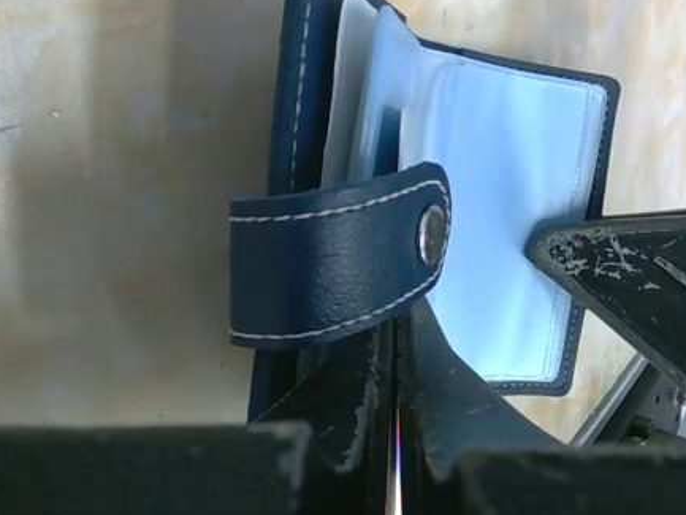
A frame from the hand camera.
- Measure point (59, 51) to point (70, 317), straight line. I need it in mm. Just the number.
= 44
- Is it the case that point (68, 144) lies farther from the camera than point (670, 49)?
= No.
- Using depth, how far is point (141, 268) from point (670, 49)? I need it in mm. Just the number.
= 309
